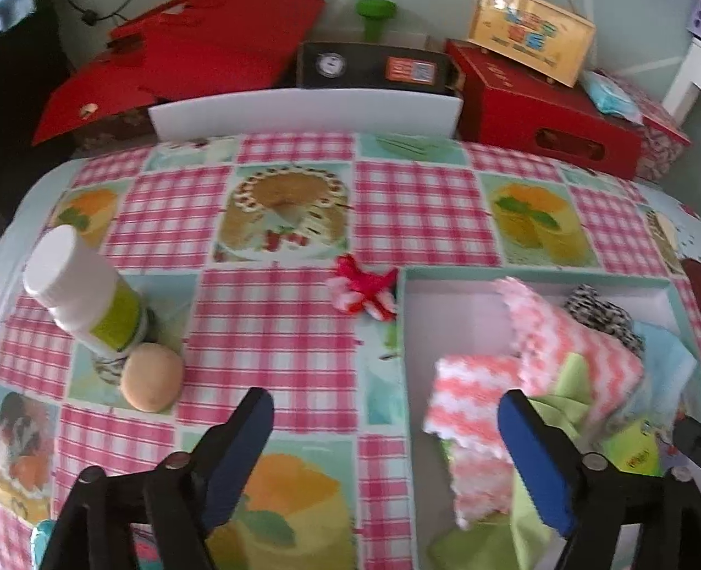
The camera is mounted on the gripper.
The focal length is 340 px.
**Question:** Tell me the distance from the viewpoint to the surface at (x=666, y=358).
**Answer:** 17.8 cm

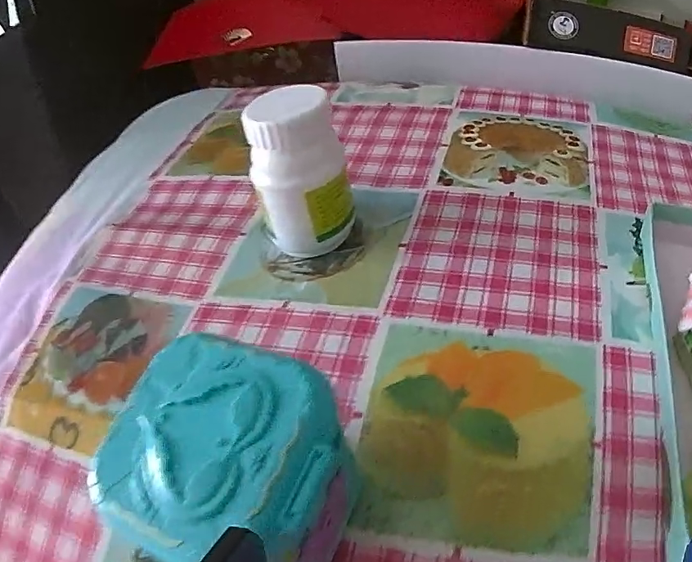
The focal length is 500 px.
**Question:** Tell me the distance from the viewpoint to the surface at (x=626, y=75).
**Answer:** 43.6 cm

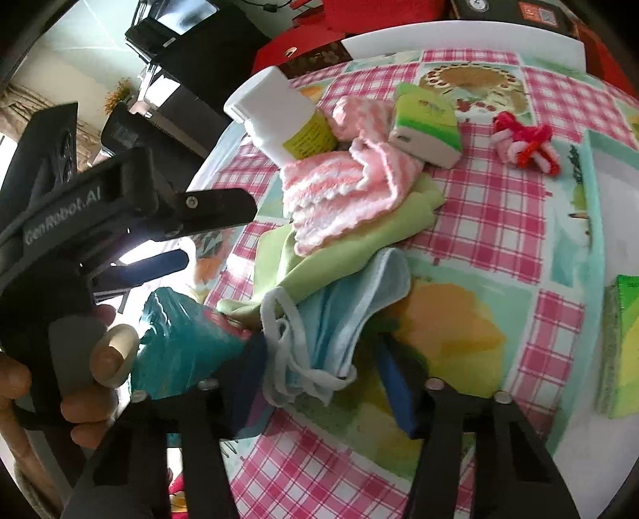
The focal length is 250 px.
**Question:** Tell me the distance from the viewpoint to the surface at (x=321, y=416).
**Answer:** 12.9 cm

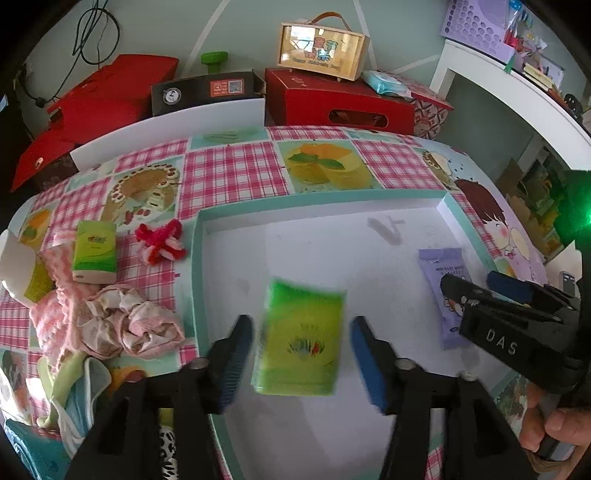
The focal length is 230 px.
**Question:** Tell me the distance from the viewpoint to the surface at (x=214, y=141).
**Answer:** 27.6 cm

